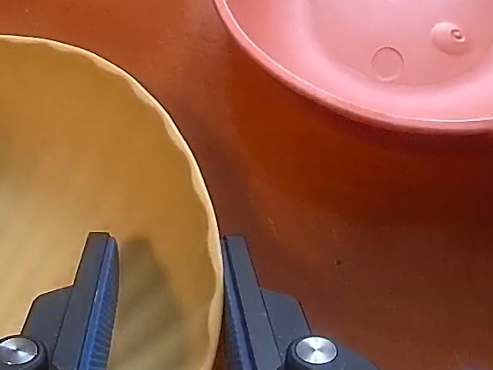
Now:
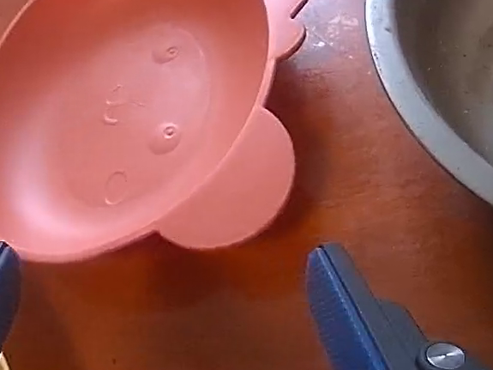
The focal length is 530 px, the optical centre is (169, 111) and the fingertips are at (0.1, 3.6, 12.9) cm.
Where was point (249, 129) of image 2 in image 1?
out of view
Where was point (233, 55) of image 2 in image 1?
out of view
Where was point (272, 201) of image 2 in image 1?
out of view
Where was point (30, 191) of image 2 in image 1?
[289, 15]
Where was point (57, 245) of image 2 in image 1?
[327, 87]
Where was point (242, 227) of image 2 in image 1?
out of view
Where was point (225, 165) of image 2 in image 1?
out of view
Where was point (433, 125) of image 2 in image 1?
out of view
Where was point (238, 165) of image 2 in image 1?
out of view
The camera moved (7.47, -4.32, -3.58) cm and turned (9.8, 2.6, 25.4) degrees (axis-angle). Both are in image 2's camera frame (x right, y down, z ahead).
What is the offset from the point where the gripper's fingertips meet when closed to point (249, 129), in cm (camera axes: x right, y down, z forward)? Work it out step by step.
In image 1: out of view, so can't triangulate
Depth by eye ~ 15.7 cm
Right of the camera = (x - centre x) * depth / focal length = (249 - 169) * 15.7 / 530 = 2.4 cm
Down from the camera = (y - centre y) * depth / focal length = (129 - 111) * 15.7 / 530 = 0.5 cm
Offset = (right, down, depth) - fingertips = (2.4, 0.5, 15.7) - (0.1, 3.6, 12.9) = (2.3, -3.1, 2.8) cm
If I closed now, would that point be between the fingertips? no
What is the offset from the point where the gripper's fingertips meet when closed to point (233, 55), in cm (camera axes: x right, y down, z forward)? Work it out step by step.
In image 1: out of view, so can't triangulate
Depth by eye ~ 20.3 cm
Right of the camera = (x - centre x) * depth / focal length = (233 - 169) * 20.3 / 530 = 2.5 cm
Down from the camera = (y - centre y) * depth / focal length = (55 - 111) * 20.3 / 530 = -2.1 cm
Offset = (right, down, depth) - fingertips = (2.5, -2.1, 20.3) - (0.1, 3.6, 12.9) = (2.4, -5.7, 7.4) cm
If I closed now, would that point be between the fingertips? no
